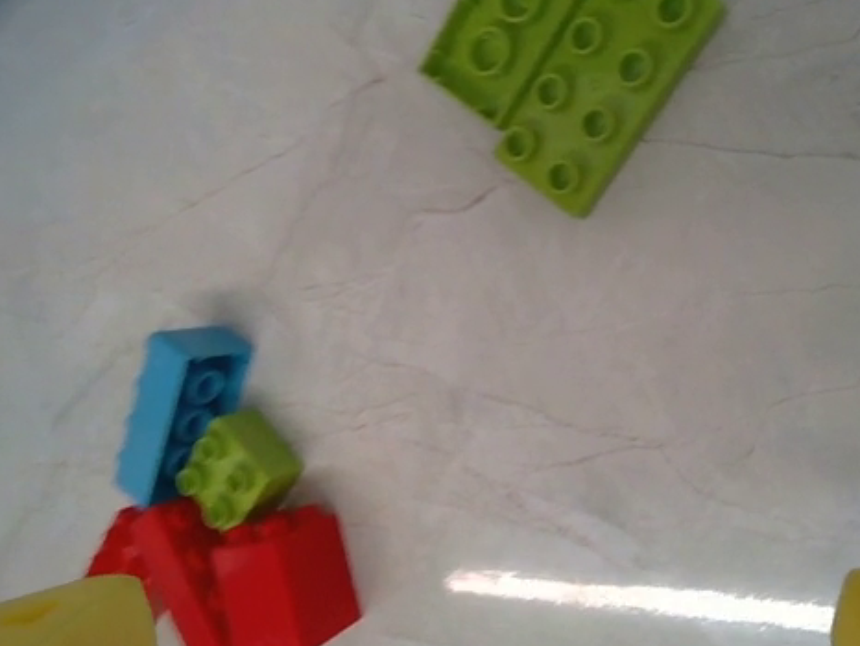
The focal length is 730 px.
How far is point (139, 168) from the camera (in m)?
0.291
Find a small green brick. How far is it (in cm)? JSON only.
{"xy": [238, 464], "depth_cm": 25.1}
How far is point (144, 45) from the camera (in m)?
0.283
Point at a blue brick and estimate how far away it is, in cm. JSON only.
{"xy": [183, 408], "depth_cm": 25.9}
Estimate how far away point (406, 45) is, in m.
0.226
